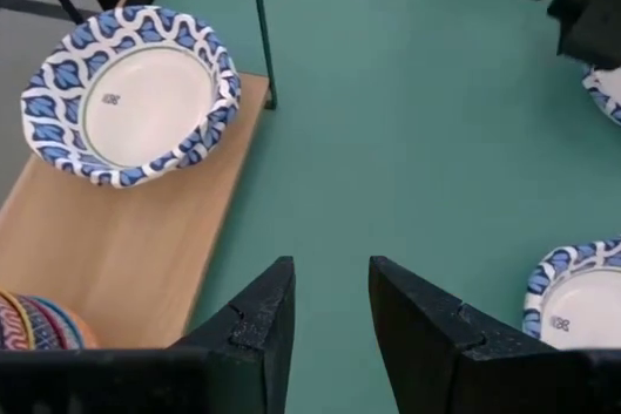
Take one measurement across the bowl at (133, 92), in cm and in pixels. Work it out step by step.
Real size ≈ 18.2 cm
Opposite edges: (23, 133), (230, 59)
Size in pixels = √((230 − 23)² + (133 − 59)²) = 220 px
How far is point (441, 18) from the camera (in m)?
0.478
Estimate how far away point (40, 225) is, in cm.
35.1
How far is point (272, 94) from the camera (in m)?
0.420
